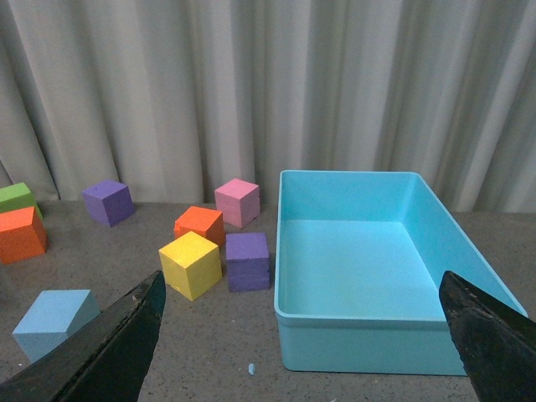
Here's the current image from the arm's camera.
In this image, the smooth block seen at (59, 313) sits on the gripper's left.
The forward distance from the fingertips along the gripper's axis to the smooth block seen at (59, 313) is 6.9in.
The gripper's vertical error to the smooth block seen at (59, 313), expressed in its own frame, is 8.4in down.
